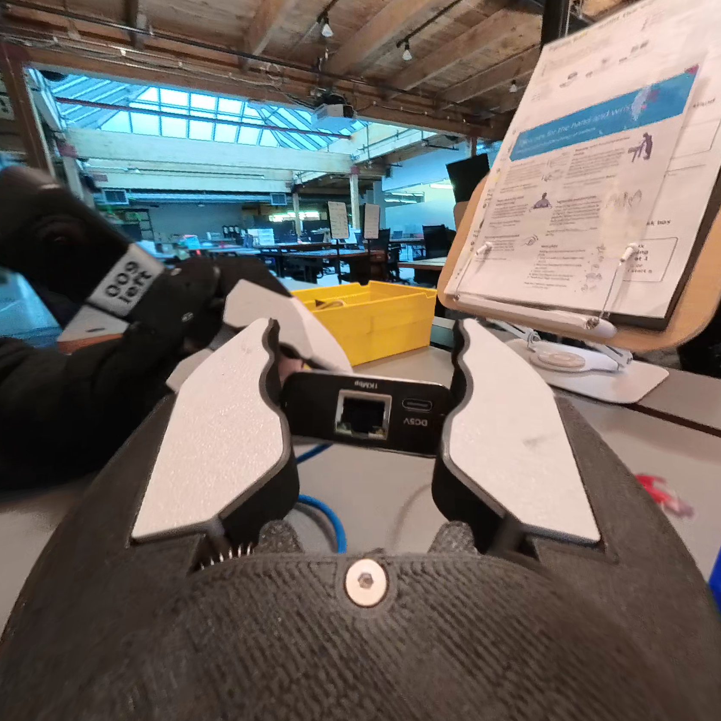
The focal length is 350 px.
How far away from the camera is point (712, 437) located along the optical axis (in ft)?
1.08

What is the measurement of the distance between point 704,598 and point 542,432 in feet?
0.11

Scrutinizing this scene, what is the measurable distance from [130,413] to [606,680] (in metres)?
0.34

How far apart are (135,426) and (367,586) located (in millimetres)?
322

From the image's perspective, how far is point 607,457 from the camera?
7.4cm

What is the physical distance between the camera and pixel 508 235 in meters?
0.47

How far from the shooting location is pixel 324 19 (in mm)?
3745

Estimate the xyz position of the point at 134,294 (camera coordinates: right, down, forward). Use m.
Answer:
(-0.134, -0.040, 0.206)

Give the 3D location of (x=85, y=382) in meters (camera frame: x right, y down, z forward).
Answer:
(-0.229, 0.017, 0.294)

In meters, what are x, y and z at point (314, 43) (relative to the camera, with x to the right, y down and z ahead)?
(-0.600, -4.200, 4.332)

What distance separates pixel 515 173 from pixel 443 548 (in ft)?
1.88

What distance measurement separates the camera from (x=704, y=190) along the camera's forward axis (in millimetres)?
309

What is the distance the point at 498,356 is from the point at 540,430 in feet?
0.10

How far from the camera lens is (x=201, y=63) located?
13.796ft

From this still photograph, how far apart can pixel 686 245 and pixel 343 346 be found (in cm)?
40.2

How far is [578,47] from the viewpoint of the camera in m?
0.48

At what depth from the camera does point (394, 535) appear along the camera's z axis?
0.25 meters

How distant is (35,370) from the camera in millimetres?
301
